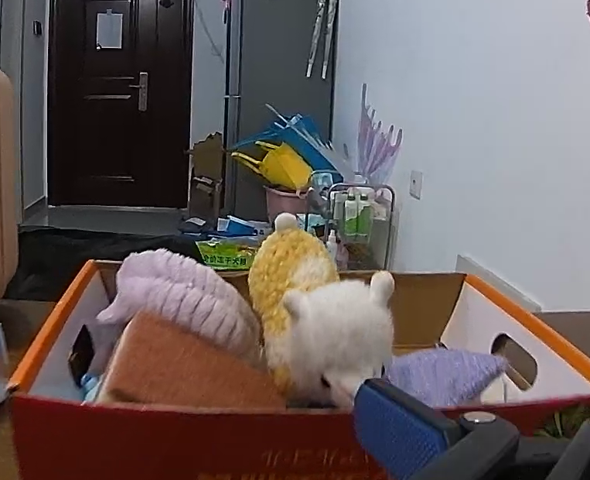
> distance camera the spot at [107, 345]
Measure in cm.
Maybe 41.1 centimetres.
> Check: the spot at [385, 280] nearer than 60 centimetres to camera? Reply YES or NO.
YES
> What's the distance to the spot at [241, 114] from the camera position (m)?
Roughly 2.942 metres from the viewpoint.
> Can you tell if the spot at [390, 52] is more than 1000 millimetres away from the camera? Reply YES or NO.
YES
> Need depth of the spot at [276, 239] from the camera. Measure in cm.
Depth: 33.9 centimetres.
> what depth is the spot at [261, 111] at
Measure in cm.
It's about 296.2 centimetres away.
